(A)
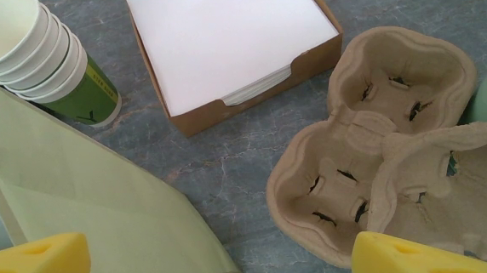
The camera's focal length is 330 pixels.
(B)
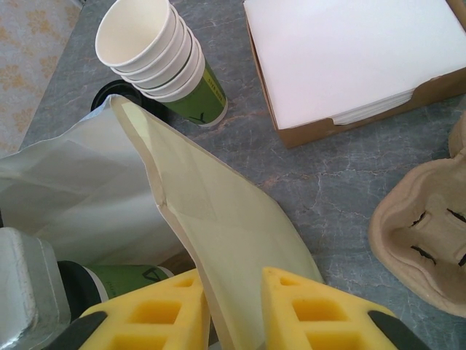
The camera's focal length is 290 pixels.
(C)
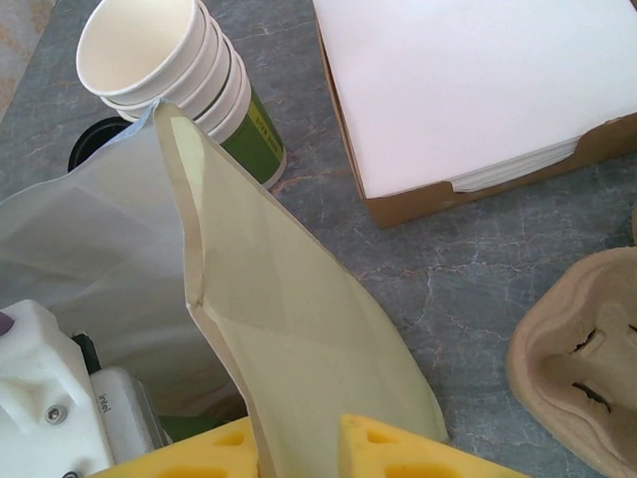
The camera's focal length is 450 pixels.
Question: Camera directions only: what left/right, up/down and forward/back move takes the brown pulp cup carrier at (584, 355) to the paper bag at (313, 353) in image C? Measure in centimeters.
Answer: left: 16.1, up: 2.8, back: 13.6

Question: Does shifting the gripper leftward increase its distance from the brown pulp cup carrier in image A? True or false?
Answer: true

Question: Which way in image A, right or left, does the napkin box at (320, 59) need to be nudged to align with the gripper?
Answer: left

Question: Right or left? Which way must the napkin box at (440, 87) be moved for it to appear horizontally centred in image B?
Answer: left

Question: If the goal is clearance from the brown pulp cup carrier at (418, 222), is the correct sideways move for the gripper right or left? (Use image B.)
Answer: left

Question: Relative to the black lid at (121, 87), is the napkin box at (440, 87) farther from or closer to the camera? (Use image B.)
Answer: closer

